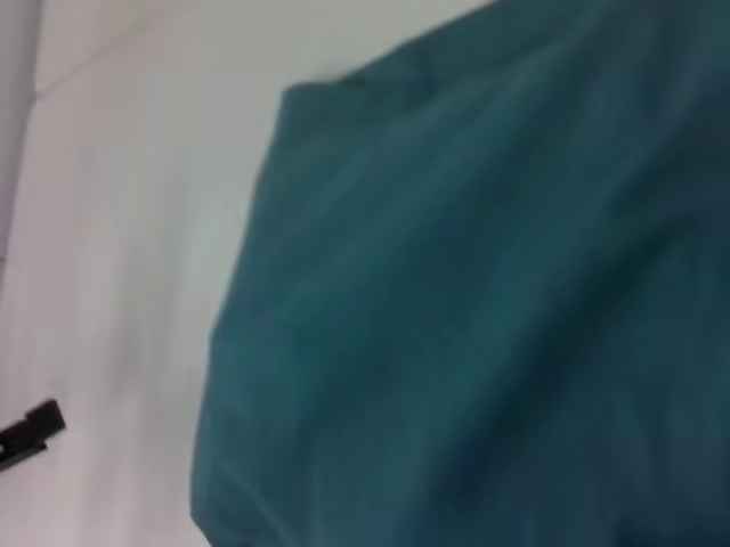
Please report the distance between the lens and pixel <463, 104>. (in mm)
288 millimetres

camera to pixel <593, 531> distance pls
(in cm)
22.0 centimetres

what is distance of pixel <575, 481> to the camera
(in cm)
22.6 centimetres

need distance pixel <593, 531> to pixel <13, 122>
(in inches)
29.0 inches

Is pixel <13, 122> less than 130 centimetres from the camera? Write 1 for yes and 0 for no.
1

